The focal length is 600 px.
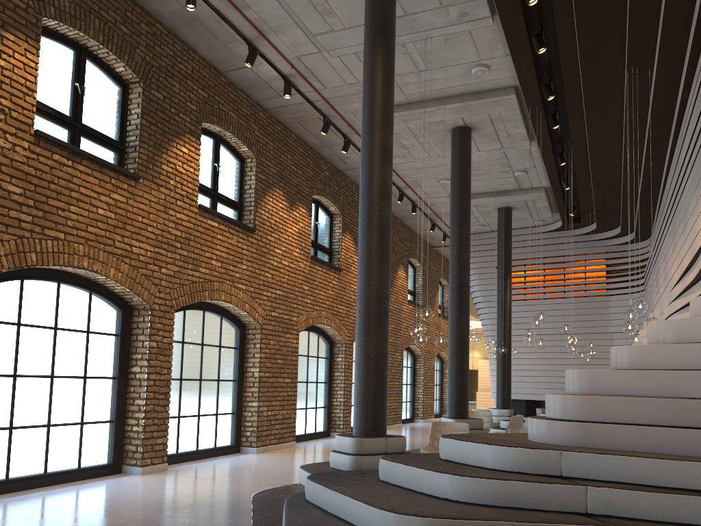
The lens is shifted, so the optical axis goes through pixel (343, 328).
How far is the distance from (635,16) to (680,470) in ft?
19.0

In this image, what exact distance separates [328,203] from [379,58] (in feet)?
22.1

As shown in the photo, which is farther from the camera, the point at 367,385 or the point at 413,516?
the point at 367,385

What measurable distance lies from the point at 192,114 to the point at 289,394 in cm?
531

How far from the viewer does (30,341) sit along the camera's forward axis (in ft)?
22.4

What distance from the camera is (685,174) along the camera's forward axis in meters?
7.72

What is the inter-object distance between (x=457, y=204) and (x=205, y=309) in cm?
485

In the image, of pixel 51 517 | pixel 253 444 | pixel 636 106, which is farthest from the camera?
pixel 253 444

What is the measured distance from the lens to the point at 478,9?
7.60 metres

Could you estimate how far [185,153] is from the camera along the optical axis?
28.9 feet

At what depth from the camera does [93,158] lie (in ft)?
23.4

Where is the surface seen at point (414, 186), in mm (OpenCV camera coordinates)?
(1756, -3502, 14924)

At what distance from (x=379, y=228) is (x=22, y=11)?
438 cm

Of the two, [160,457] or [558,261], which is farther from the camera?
[558,261]

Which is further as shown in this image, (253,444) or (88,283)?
(253,444)

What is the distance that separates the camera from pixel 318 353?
13.6 m

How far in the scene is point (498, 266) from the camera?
1590cm

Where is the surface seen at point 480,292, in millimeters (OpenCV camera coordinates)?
(4405, -1161, 19346)

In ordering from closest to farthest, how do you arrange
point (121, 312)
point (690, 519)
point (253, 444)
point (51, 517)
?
point (690, 519) → point (51, 517) → point (121, 312) → point (253, 444)

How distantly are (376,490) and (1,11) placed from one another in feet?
19.7

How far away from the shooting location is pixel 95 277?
24.3 feet

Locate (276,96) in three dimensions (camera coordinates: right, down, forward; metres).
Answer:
(-1.15, -3.98, 10.39)

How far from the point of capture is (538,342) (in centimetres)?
981
